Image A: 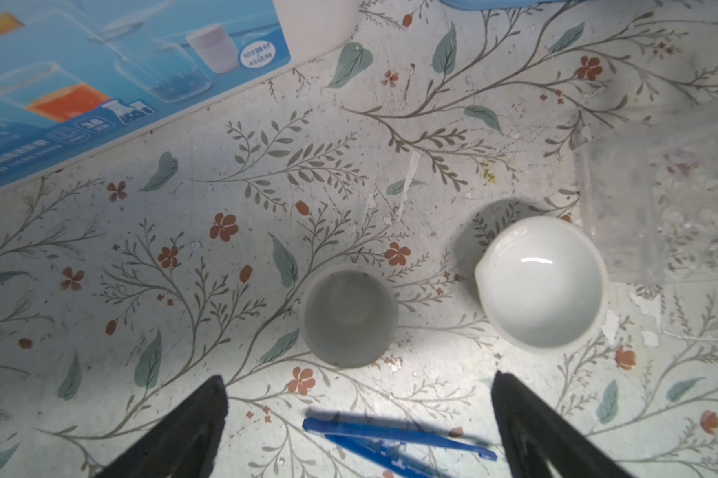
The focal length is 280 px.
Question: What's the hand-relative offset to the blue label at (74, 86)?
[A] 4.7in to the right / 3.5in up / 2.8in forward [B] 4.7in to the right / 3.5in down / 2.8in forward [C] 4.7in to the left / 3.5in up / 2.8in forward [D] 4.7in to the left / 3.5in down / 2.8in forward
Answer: [C]

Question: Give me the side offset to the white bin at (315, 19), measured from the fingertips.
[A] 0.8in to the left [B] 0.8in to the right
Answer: [A]

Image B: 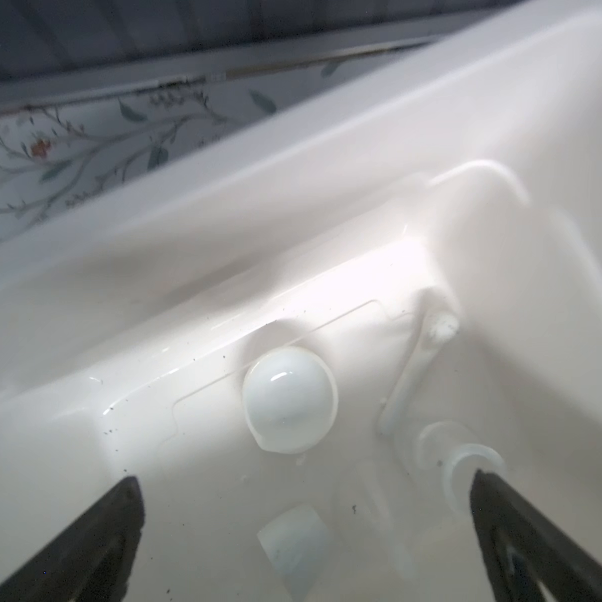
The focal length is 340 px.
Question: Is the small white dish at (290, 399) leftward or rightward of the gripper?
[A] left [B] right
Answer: [A]

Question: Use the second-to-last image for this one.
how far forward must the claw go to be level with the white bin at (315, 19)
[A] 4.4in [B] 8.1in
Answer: [A]

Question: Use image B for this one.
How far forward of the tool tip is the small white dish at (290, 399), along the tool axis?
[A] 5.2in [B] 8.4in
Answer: [A]

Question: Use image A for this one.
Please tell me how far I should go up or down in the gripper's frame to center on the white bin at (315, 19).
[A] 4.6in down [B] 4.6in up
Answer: [B]

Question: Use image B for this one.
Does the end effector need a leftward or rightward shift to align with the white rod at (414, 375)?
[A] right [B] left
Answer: [A]

